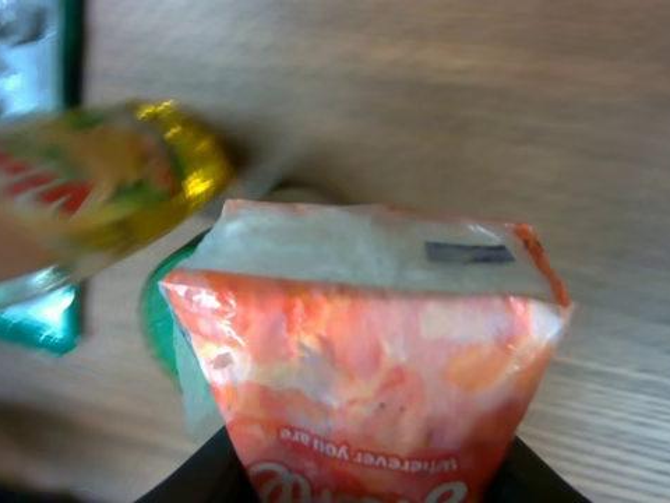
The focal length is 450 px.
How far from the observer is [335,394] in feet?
0.20

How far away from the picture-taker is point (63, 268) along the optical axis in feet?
0.50

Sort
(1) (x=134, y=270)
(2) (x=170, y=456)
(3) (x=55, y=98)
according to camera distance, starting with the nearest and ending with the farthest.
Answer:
(3) (x=55, y=98)
(1) (x=134, y=270)
(2) (x=170, y=456)

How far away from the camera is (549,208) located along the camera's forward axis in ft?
0.62

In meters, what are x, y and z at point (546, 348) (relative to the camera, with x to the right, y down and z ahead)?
(0.026, 0.012, 0.054)

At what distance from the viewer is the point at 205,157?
216 millimetres

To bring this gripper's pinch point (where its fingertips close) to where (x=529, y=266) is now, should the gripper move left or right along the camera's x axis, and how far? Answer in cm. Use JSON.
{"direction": "right", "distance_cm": 2.0}

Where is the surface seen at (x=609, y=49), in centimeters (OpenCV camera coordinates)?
(10.4, -7.6, 16.3)

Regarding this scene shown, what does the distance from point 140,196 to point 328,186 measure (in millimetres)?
82

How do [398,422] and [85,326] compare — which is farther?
[85,326]

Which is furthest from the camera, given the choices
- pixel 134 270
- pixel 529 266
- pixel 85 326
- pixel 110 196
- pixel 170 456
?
pixel 170 456

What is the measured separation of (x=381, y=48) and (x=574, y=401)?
19.4 centimetres

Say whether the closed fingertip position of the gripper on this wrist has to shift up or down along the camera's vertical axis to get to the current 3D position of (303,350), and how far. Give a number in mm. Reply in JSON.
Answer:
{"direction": "up", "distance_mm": 22}

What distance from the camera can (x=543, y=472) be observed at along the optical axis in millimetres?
60

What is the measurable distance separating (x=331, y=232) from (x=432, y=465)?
0.117ft

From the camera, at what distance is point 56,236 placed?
147mm

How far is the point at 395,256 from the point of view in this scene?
0.06m

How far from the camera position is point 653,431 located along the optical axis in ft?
0.70

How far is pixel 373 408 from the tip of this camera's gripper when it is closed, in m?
0.04

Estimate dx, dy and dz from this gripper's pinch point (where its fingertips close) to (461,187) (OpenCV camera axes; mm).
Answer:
(50, -63, 104)

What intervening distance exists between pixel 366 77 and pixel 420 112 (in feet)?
0.09

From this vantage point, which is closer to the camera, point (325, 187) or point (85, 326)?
point (325, 187)

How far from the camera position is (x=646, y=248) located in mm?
184

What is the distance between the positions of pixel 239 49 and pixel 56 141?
0.287ft

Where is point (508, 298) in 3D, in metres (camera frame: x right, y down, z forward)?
(0.021, 0.006, 0.053)

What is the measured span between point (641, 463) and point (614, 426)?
2.7 cm

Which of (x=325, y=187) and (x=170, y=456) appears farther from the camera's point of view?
(x=170, y=456)
